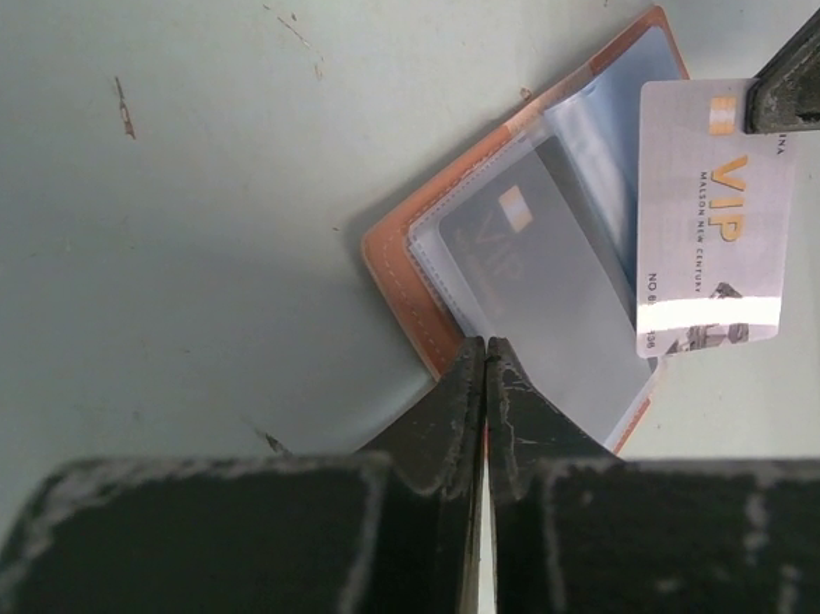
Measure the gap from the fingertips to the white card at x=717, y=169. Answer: The gap is 9.6 cm.
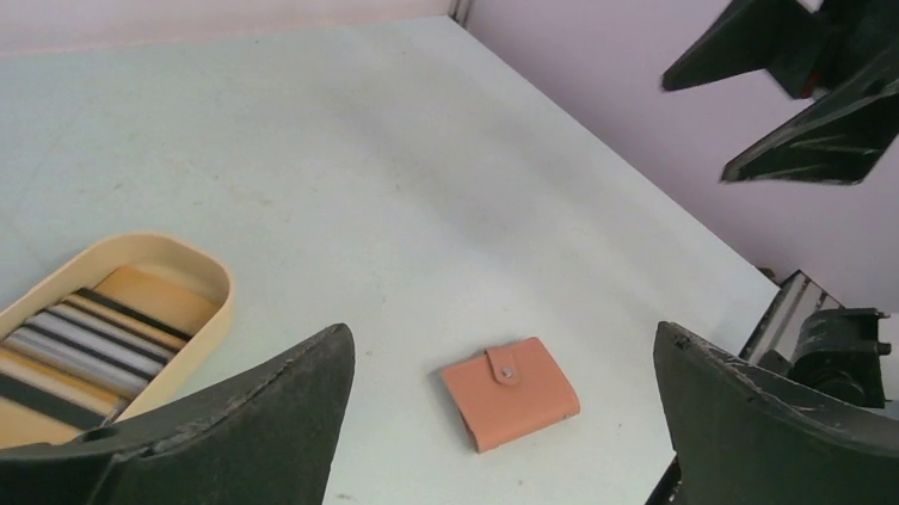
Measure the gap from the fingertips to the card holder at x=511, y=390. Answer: The gap is 29.4 cm.
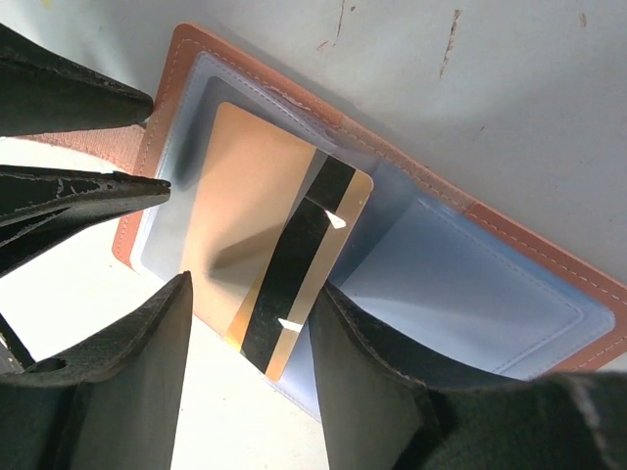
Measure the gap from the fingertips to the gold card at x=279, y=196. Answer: The gap is 3.6 cm.
